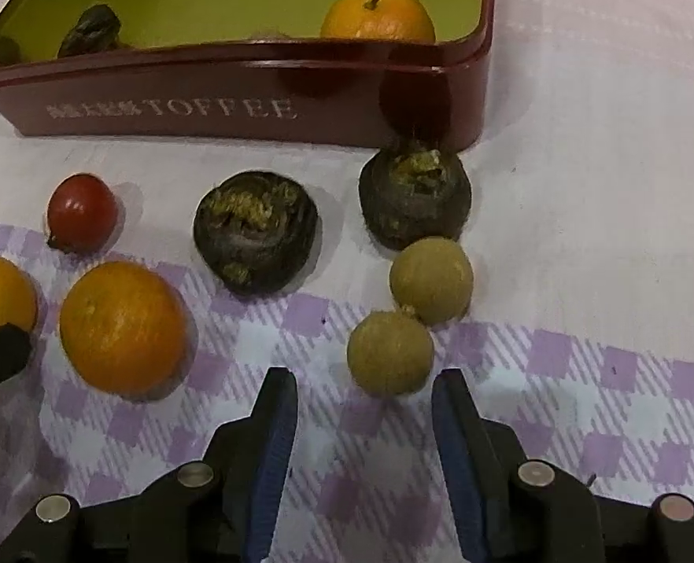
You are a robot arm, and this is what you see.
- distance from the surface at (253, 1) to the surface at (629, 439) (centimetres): 24
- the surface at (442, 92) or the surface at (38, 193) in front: surface at (442, 92)
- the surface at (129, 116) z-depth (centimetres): 17
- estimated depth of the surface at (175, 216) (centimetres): 17
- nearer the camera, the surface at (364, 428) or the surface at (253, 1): surface at (364, 428)
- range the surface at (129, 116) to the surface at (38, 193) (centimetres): 6
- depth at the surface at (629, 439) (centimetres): 12
